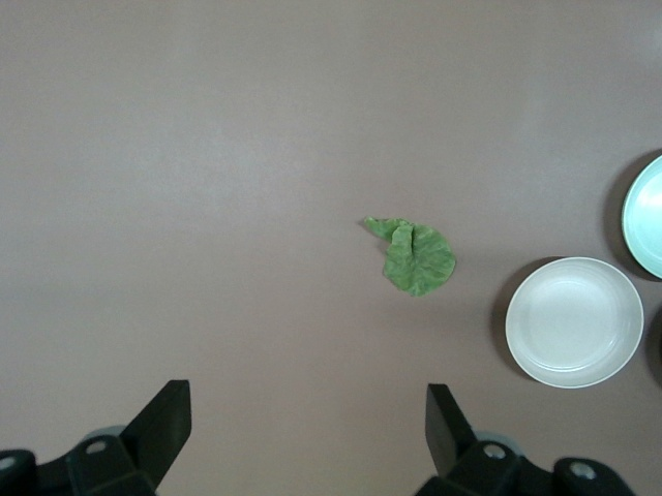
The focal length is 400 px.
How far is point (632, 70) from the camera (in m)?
0.566
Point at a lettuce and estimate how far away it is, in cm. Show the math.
Position in the image: (415, 254)
Edge pixels: (402, 219), (429, 293)
Apparent span = √((429 − 402)² + (293 − 219)²) = 79 px
Actual span ≈ 12.0 cm
Depth = focal length × actual span ÷ apparent span = 400 × 12.0 ÷ 79 = 60.8 cm
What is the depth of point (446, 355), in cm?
62.2
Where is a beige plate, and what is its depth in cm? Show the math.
Position in the image: (574, 323)
Edge pixels: (574, 257), (574, 388)
Apparent span = 388 − 257 = 131 px
Actual span ≈ 19.8 cm
Depth = focal length × actual span ÷ apparent span = 400 × 19.8 ÷ 131 = 60.5 cm
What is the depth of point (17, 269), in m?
0.633
